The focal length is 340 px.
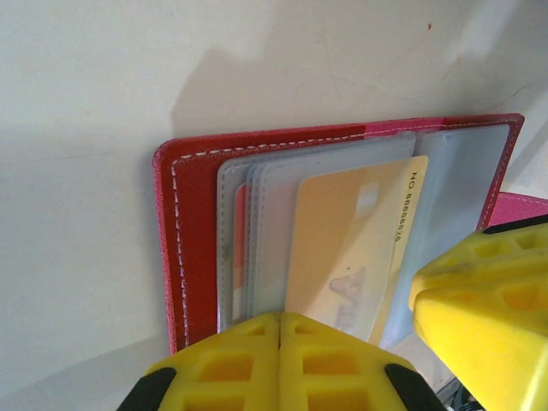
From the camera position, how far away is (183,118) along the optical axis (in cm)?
6.8

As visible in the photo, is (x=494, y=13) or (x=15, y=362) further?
(x=494, y=13)

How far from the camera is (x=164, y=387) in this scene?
2.29 inches

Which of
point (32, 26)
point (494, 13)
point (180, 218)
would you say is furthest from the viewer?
point (494, 13)

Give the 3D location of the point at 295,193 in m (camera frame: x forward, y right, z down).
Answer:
(0.083, 0.005, -0.003)

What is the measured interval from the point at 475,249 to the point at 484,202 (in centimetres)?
5.0

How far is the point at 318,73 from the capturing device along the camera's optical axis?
3.27 inches

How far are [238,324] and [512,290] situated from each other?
0.076 meters

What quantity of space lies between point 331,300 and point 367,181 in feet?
0.136

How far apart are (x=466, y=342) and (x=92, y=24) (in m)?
0.114

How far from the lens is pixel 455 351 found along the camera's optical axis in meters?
0.097

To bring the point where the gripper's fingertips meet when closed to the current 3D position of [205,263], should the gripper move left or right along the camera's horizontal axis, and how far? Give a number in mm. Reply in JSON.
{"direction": "left", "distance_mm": 18}

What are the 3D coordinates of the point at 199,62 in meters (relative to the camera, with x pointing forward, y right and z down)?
(0.065, -0.015, -0.028)

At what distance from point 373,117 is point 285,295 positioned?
0.059 metres

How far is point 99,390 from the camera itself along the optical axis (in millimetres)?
81

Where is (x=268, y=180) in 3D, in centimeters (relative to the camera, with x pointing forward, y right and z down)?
(7.6, -0.1, -0.6)

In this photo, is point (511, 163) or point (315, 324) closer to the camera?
point (315, 324)

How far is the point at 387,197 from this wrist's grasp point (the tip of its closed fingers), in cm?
5.2

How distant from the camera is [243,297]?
0.087 meters

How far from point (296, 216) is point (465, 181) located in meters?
0.090

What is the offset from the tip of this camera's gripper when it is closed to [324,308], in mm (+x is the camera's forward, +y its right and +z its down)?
(17, 15, -1)

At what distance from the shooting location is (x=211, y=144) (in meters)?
0.069

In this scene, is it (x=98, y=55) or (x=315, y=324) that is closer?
(x=98, y=55)

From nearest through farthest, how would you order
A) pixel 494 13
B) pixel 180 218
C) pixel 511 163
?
pixel 180 218 < pixel 494 13 < pixel 511 163

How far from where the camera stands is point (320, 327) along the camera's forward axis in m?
0.080

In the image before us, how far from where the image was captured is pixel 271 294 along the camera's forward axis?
0.091 metres

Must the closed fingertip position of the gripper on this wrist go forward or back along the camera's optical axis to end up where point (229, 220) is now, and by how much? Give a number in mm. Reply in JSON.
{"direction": "back", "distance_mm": 17}
